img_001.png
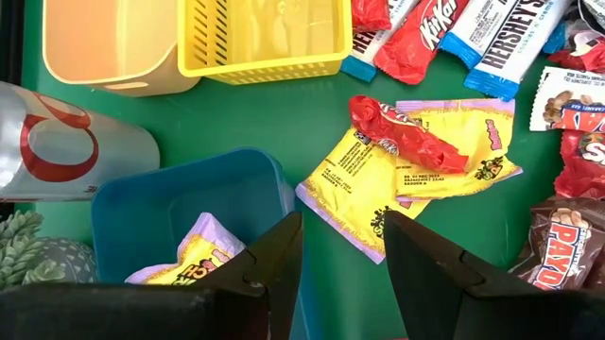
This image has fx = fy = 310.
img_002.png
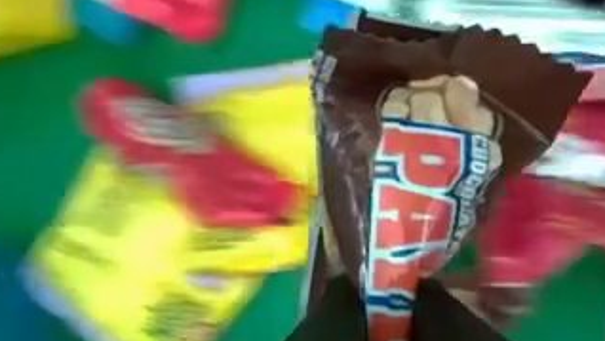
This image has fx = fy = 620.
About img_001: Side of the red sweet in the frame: right.
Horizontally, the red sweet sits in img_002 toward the left.
